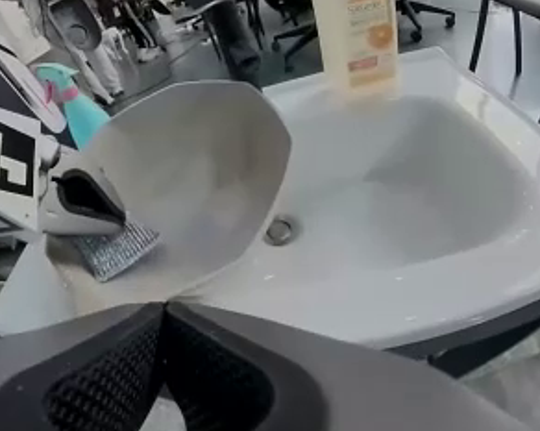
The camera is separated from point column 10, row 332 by 234 millimetres.
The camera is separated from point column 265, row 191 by 326 millimetres.
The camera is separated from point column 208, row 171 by 389 millimetres.
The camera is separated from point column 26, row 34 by 1732 millimetres.
